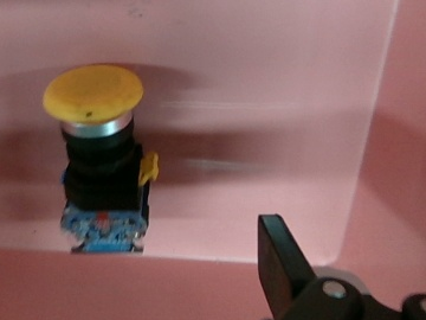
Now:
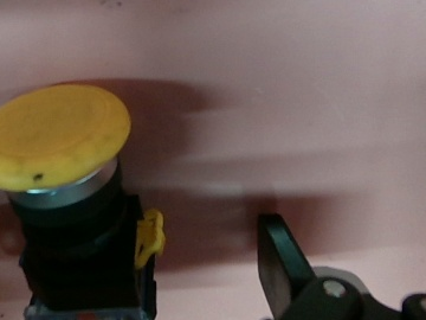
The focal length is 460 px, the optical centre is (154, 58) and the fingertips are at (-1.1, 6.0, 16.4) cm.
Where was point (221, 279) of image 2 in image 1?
[194, 212]
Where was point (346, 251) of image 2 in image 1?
[282, 185]
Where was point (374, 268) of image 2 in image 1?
[302, 198]
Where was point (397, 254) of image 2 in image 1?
[319, 188]
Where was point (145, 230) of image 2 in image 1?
[145, 164]
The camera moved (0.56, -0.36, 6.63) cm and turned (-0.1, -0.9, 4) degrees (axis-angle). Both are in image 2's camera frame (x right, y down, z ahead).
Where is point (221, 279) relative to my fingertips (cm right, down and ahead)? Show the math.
Same point in image 1: (194, 212)
Lens distortion: small
With the camera's turn undone = (194, 212) rotated by (0.1, 0.9, -4) degrees = (212, 208)
Shift in y = 208 - 279 = -71 px
Pixels from centre = 208 - 58 = 150 px
Depth = (focal length · move down - pixels from centre · move ahead) / shift = (460 · (-0.36) - 150 · 6.63) / (-71) = (-165.6 - 994.5) / (-71) = -1160.1 / (-71) = 16.3 cm
Right of the camera = (x - centre x) · depth / focal length = (221 - 154) · 16.3 / 460 = 2.4 cm
Down from the camera = (y - centre y) · depth / focal length = (279 - 58) · 16.3 / 460 = 7.8 cm
Offset = (right, down, depth) - fingertips = (2.4, 7.8, 16.3) - (-1.1, 6.0, 16.4) = (3.5, 1.8, -0.1) cm
Would the fingertips close on that exact spot? no
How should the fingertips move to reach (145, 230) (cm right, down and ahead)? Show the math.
Same point in image 1: (145, 164)
Lens distortion: small
With the camera's turn undone = (145, 164) rotated by (0.1, 0.9, -4) degrees = (160, 163)
Shift in y = 163 - 230 = -67 px
Pixels from centre = 163 - 58 = 105 px
Depth = (focal length · move down - pixels from centre · move ahead) / shift = (460 · (-0.36) - 105 · 6.63) / (-67) = (-165.6 - 696.15) / (-67) = -861.75 / (-67) = 12.9 cm
Right of the camera = (x - centre x) · depth / focal length = (145 - 154) · 12.9 / 460 = -0.3 cm
Down from the camera = (y - centre y) · depth / focal length = (230 - 58) · 12.9 / 460 = 4.8 cm
Offset = (right, down, depth) - fingertips = (-0.3, 4.8, 12.9) - (-1.1, 6.0, 16.4) = (0.8, -1.2, -3.5) cm
Would the fingertips close on that exact spot? maybe
